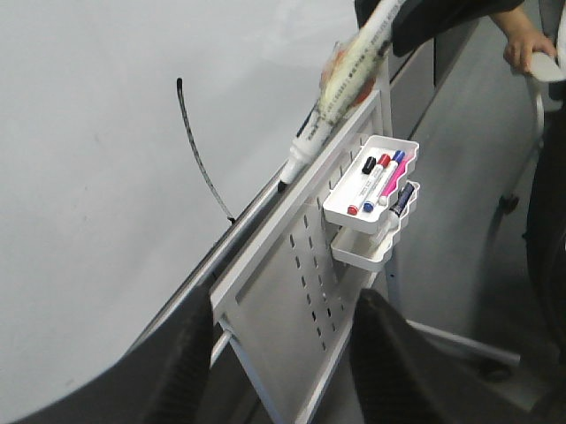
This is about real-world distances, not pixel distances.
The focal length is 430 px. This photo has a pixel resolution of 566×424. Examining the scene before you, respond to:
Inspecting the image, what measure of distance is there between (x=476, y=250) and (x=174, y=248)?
1.29 metres

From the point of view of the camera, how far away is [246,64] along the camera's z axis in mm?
415

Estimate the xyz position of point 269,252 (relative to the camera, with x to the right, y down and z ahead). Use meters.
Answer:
(-0.017, 0.070, 0.532)

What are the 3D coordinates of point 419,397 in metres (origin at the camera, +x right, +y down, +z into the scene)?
(0.022, 0.033, 0.072)

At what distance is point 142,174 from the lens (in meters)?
0.33

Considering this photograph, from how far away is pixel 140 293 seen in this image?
1.166 ft

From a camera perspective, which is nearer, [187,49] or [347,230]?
[187,49]

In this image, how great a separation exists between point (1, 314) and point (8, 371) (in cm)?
4.0

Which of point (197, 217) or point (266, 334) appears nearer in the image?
point (197, 217)

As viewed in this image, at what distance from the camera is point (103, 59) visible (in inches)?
11.40

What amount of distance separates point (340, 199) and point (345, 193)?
1.5 cm

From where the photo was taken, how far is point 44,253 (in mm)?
279

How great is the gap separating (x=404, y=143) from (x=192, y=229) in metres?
0.45

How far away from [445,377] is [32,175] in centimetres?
26.3

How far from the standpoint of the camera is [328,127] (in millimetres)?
208

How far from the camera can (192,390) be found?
97 millimetres

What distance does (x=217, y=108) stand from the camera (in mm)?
393

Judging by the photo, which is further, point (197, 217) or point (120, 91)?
point (197, 217)

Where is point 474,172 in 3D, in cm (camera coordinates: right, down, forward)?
(75.9, -8.7, 174.5)

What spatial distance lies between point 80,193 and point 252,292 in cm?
26.7

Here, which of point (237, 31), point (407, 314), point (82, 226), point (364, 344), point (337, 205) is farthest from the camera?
point (407, 314)

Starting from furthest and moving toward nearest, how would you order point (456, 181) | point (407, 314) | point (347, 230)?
point (456, 181)
point (407, 314)
point (347, 230)

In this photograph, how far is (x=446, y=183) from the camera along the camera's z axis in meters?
1.73
